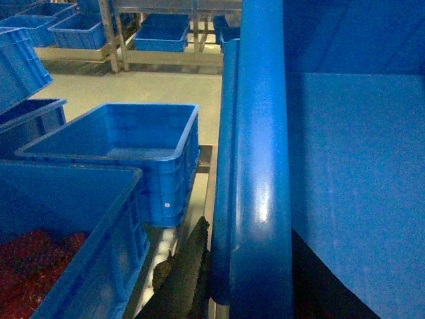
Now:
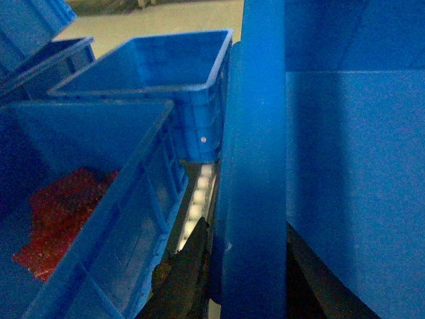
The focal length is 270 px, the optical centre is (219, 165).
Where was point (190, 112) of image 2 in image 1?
[157, 179]
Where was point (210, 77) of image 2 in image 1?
[177, 149]
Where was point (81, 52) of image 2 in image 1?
[52, 113]
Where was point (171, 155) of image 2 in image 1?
[136, 220]
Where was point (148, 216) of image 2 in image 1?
[108, 283]
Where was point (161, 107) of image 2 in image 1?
[130, 175]
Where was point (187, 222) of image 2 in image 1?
[146, 289]
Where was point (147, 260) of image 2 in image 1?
out of view
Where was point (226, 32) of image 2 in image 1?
[193, 106]
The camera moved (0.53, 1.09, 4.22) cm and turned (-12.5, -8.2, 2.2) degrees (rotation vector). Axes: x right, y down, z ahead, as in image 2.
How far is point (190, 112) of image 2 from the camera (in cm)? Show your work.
Match in image 1: (157, 179)
Lens distortion: small
With the camera's turn undone = (157, 179) rotated by (12.5, 8.2, -2.2) degrees = (196, 122)
Parallax in y = 122 - 112 = 10 px
Pixels from centre = 122 - 165 = -43 px
Depth = (focal length * move down - pixels from centre * move ahead) / parallax = (270 * 1.09 - (-43) * 4.22) / 10 = (294.3 - (-181.46)) / 10 = 475.76 / 10 = 47.6 cm
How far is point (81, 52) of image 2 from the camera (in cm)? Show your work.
Match in image 1: (52, 113)
Lens distortion: small
With the camera's turn undone = (52, 113) rotated by (12.5, 8.2, -2.2) degrees = (90, 61)
Parallax in x = 90 - 81 = 9 px, too small to triangulate
Depth by eye ≈ 80.8 cm
